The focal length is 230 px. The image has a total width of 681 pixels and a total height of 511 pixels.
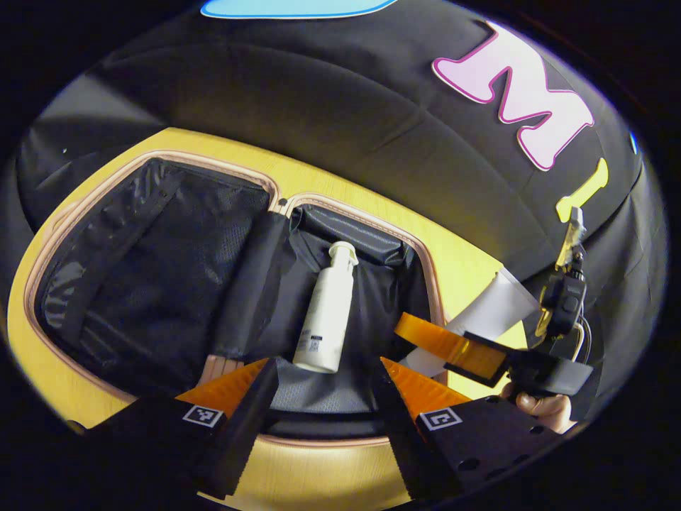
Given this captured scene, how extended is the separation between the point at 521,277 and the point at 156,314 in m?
1.142

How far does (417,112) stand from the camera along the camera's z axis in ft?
0.925

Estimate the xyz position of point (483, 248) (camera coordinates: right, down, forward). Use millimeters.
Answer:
(460, -27, 637)

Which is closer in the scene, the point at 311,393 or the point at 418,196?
the point at 311,393

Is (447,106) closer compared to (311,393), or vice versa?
(311,393)

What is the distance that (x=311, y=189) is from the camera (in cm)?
43.6

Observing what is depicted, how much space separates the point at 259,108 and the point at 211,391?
1.449 ft

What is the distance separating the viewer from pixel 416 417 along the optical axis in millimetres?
66

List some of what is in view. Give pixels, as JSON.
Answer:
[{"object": "flat white sachet", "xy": [484, 311]}, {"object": "pale yellow wooden table", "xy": [315, 482]}]

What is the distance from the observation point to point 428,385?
9.7 centimetres

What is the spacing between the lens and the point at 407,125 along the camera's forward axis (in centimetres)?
31.4

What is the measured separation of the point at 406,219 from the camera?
1.695ft

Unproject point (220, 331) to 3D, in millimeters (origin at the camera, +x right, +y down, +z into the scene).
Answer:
(-93, 67, 152)

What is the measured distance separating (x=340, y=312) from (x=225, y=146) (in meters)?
0.433

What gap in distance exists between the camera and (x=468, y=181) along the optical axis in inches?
15.95

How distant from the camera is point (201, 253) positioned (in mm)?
197

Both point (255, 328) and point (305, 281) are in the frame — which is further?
point (305, 281)

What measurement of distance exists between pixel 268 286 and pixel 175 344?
10.9cm
